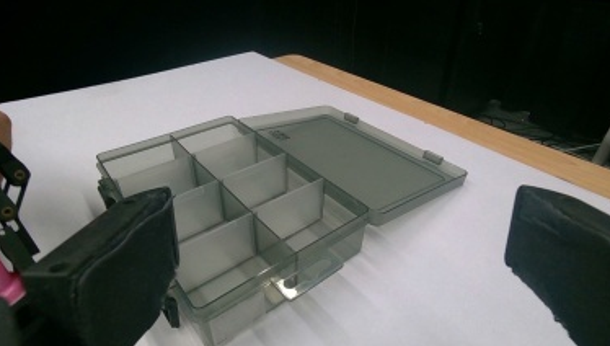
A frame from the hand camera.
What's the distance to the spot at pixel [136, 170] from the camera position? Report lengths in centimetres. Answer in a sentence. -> Relative to the camera, the spot at pixel [136, 170] sits at a depth of 31.6 centimetres.
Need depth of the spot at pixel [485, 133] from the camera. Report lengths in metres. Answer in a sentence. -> Looking through the camera, the spot at pixel [485, 133] is about 0.459 metres away.
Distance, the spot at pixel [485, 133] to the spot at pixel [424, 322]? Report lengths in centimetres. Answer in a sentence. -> The vector from the spot at pixel [485, 133] to the spot at pixel [424, 322] has a length of 32.4 centimetres.
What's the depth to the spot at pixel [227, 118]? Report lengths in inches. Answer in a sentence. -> From where the picture was taken, the spot at pixel [227, 118] is about 14.3 inches away.
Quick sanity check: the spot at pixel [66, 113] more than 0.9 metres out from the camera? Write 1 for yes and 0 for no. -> 0
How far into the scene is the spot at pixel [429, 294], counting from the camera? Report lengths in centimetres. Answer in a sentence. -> Looking through the camera, the spot at pixel [429, 294] is about 23.5 centimetres away.
